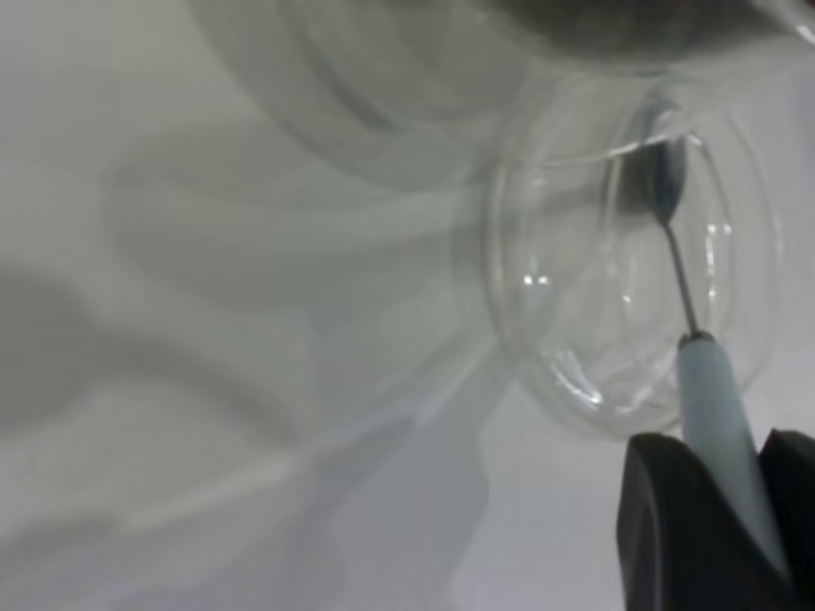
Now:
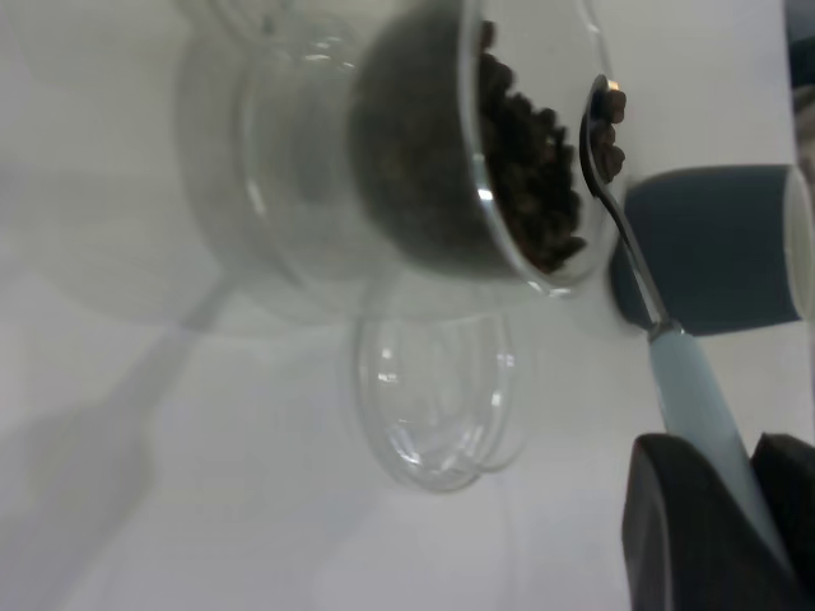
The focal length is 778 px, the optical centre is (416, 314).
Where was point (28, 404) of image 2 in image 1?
out of view
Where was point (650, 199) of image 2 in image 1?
out of view
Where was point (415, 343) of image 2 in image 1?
[578, 221]
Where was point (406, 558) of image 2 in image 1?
[587, 529]
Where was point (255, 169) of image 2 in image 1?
out of view
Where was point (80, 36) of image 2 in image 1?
out of view
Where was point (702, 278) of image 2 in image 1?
out of view
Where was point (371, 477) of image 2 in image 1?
[521, 419]
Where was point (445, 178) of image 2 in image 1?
out of view
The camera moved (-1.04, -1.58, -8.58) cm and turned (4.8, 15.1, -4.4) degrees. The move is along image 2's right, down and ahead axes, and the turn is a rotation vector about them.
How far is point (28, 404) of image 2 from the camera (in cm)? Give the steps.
In image 1: out of view, so can't triangulate
Depth by eye ≈ 17.5 cm
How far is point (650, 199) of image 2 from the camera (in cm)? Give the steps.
In image 1: out of view, so can't triangulate
Depth by eye ≈ 40.4 cm
